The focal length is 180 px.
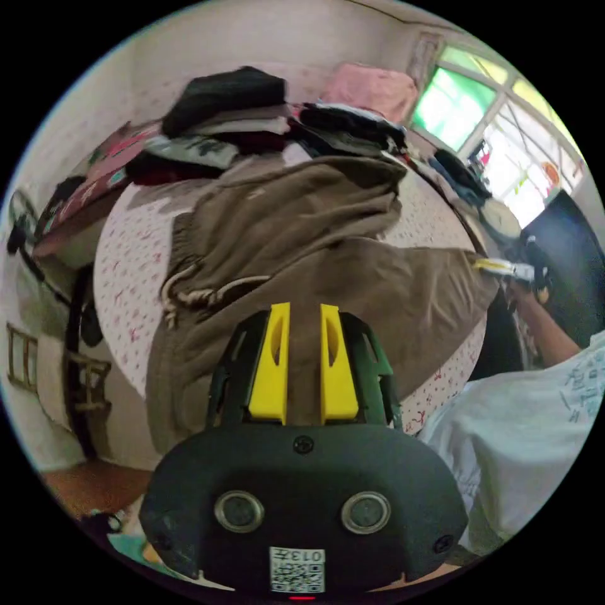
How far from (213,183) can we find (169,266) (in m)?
0.28

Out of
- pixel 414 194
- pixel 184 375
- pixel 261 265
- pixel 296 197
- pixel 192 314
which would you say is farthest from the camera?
pixel 414 194

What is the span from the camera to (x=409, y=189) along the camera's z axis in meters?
0.54

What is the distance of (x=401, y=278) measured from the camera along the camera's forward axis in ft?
1.07

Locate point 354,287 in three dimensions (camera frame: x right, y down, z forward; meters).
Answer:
(0.083, -0.034, 0.290)

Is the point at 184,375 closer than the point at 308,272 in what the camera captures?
Yes

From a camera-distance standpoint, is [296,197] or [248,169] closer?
[296,197]

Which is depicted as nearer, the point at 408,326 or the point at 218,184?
the point at 408,326

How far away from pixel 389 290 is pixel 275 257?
0.21 metres

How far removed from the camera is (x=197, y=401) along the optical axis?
16.6 cm

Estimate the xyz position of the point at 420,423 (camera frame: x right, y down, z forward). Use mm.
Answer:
(208, 209, 239)

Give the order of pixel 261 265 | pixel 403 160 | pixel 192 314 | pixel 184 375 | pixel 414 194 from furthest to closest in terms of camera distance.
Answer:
pixel 403 160, pixel 414 194, pixel 261 265, pixel 192 314, pixel 184 375

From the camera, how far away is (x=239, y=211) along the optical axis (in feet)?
0.94

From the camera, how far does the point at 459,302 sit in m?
0.36

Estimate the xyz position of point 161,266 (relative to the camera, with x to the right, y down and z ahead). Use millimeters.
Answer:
(-256, -72, 250)

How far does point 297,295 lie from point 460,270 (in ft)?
1.69

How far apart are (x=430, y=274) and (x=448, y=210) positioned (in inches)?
22.40

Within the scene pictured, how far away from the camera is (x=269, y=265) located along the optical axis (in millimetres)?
265

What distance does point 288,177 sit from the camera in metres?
0.32

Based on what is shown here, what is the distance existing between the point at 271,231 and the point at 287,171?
0.600 ft

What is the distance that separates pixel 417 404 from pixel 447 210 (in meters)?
0.82

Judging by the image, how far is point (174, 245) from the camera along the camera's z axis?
0.23 m

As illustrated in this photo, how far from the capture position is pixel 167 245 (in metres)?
0.27
